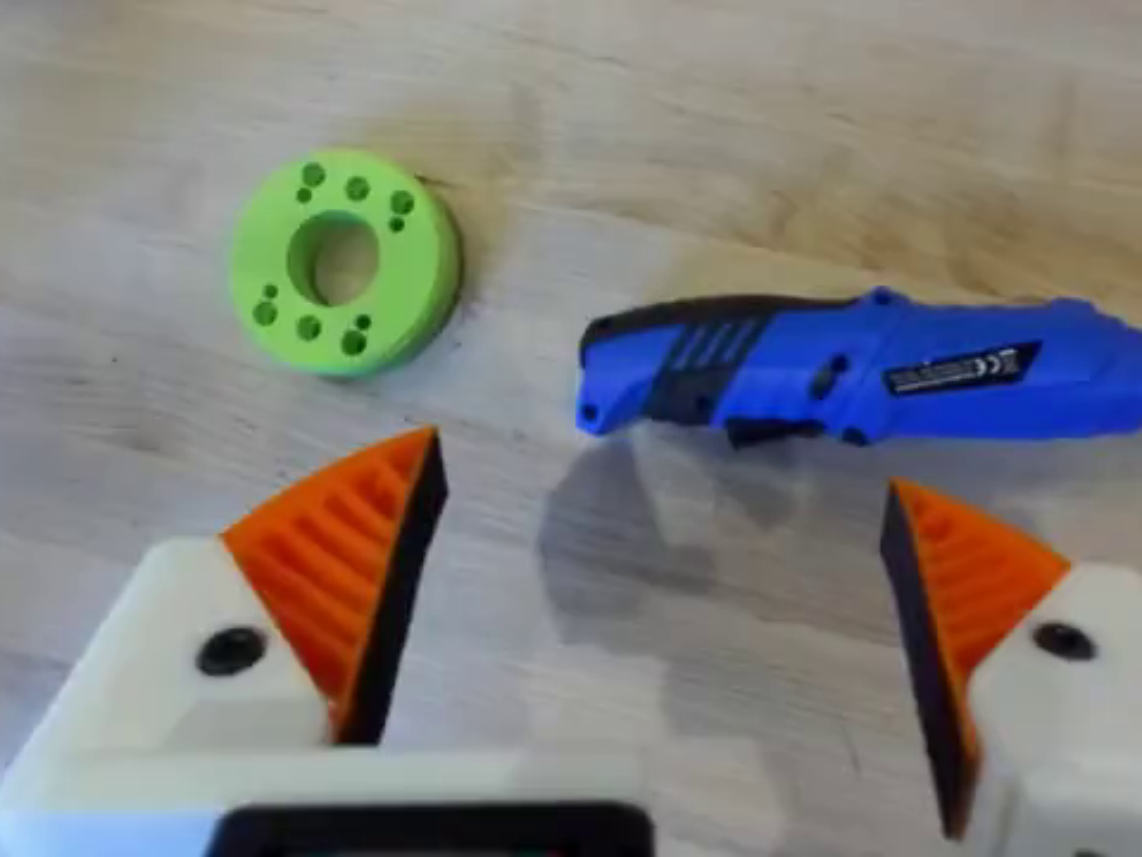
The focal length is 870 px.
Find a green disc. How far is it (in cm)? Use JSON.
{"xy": [339, 191], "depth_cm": 34.0}
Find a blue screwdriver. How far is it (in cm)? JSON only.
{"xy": [874, 367], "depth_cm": 28.4}
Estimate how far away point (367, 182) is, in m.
0.340
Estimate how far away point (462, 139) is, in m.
0.356
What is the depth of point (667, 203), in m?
0.344
